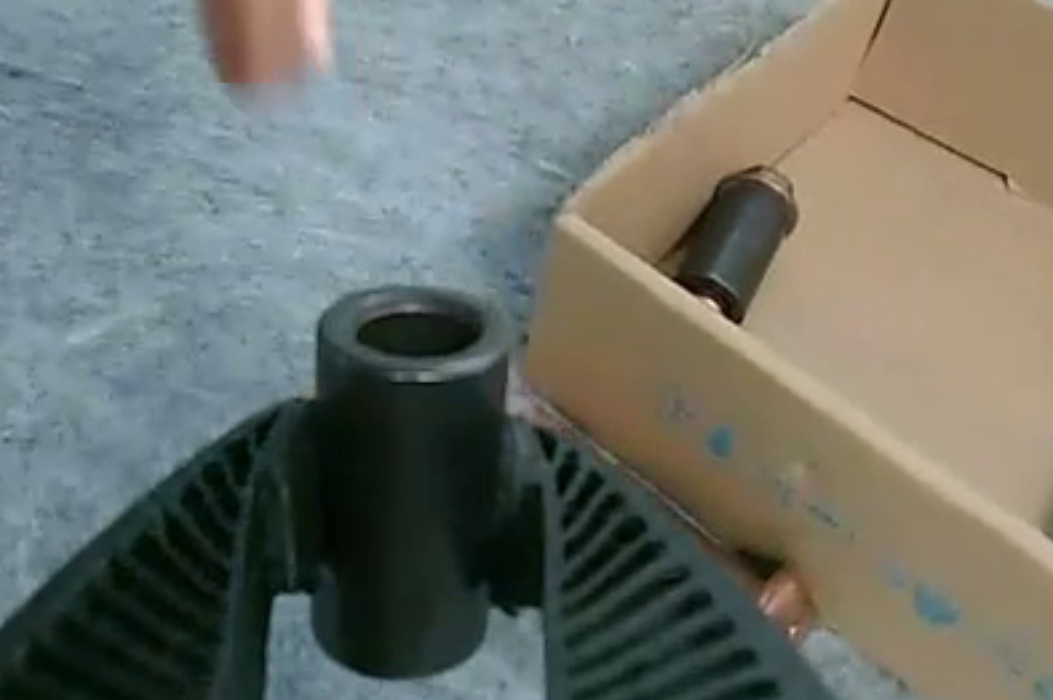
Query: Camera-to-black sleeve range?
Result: 11 cm
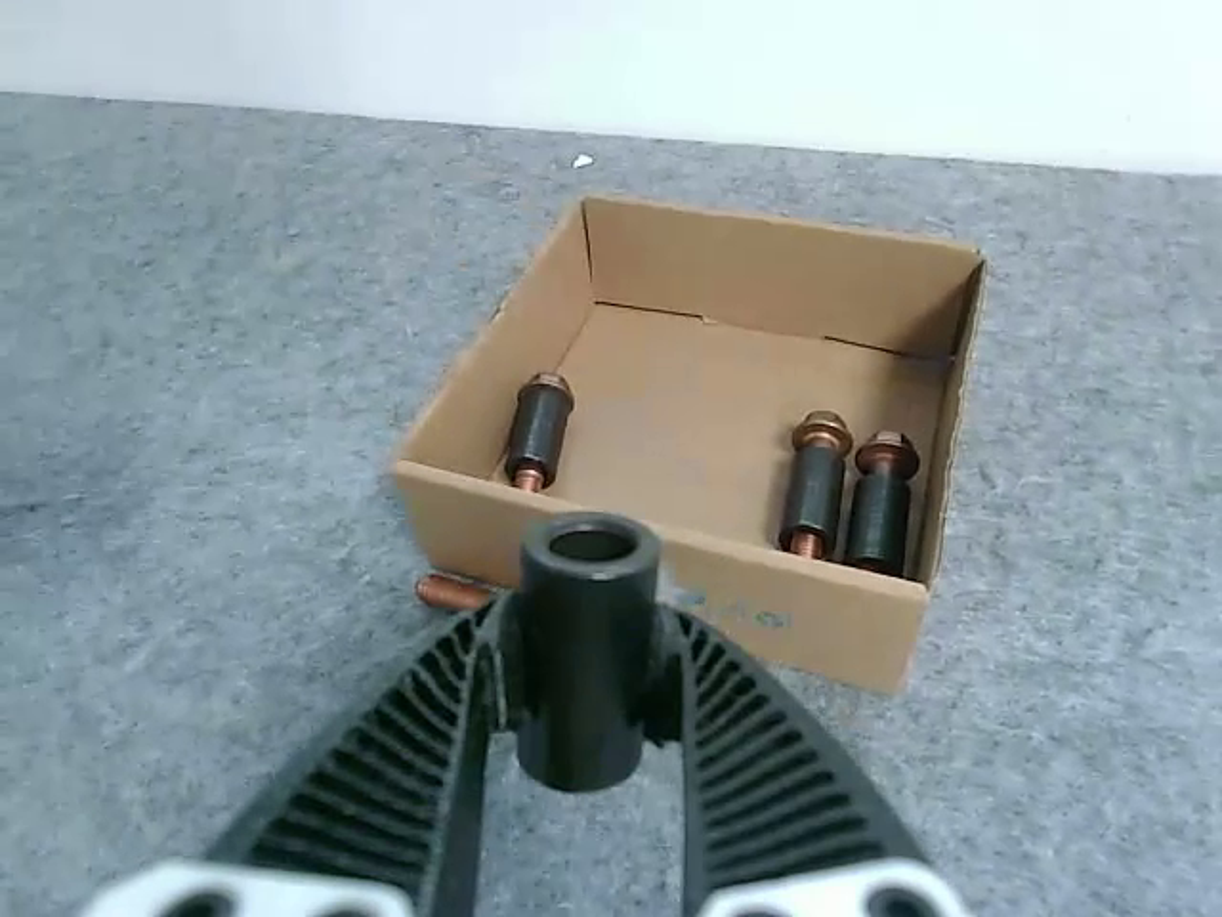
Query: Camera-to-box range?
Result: 23 cm
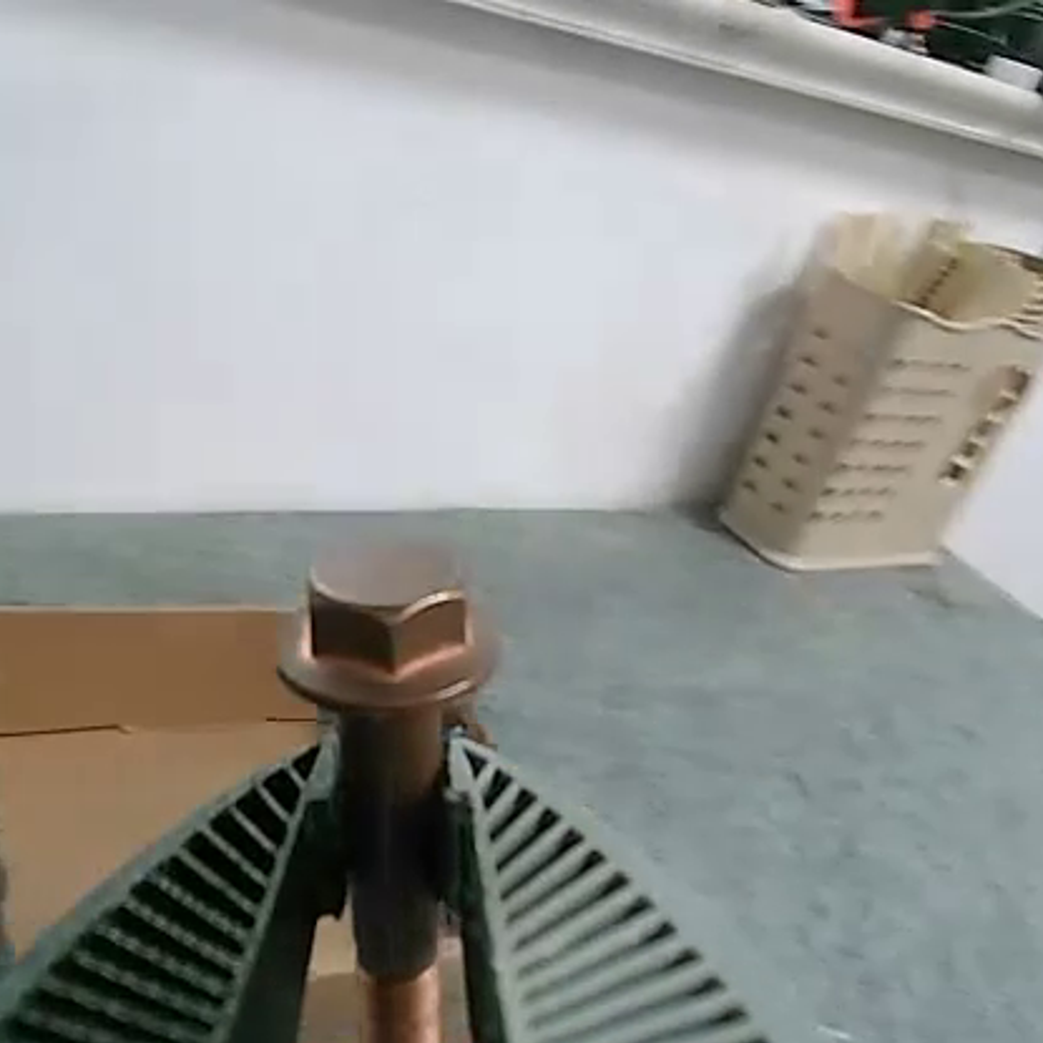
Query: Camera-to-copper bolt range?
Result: 11 cm
